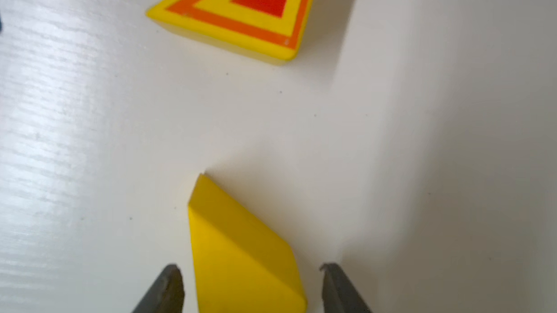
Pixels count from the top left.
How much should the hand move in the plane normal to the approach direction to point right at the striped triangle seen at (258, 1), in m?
0.002 to the right / 0.077 up
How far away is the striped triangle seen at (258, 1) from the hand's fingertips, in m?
0.079
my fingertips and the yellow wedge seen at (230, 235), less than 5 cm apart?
yes
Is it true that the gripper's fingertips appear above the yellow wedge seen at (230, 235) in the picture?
no
